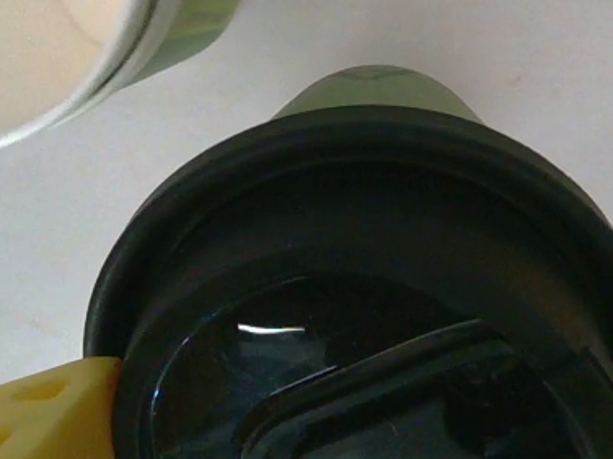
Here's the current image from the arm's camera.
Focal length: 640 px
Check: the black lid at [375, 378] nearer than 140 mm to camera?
yep

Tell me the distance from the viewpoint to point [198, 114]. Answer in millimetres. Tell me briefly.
Looks like 244 mm.

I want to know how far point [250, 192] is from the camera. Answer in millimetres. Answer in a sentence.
It's roughly 88 mm from the lens.

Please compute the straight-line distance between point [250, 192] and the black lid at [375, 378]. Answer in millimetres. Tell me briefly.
Somewhere around 29 mm.

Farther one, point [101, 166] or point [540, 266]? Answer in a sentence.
Point [101, 166] is the more distant one.

